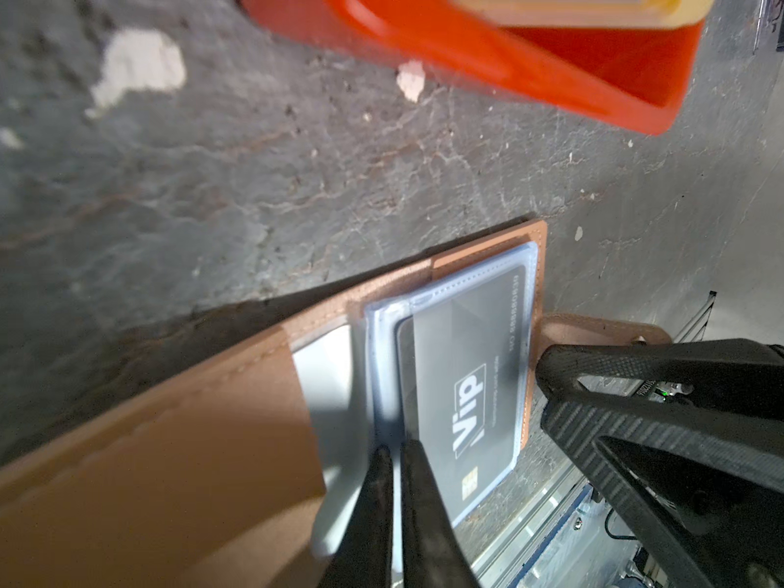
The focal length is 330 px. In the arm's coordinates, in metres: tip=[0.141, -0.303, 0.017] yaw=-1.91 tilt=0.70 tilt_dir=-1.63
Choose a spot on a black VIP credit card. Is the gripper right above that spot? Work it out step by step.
Black VIP credit card: pixel (469, 366)
Spot straight below the gripper: (377, 449)
Gap right in the image ≈ 0.030 m
Gap up in the image ≈ 0.021 m
Image right, in the arm's axes = (cos(yaw), sin(yaw)) = (cos(-1.91), sin(-1.91)) = (-0.333, -0.943)
Image up, in the arm's axes = (-sin(yaw), cos(yaw)) = (0.943, -0.333)
Move = gap right * image right + gap up * image up = 0.030 * (-0.333, -0.943) + 0.021 * (0.943, -0.333) = (0.010, -0.035) m
New position = tip + move = (0.141, -0.303) + (0.010, -0.035) = (0.151, -0.338) m
Length of the move = sqrt(0.010^2 + (-0.035)^2) = 0.036 m
Lined up (within 0.02 m)? 0.036 >= 0.02, so no
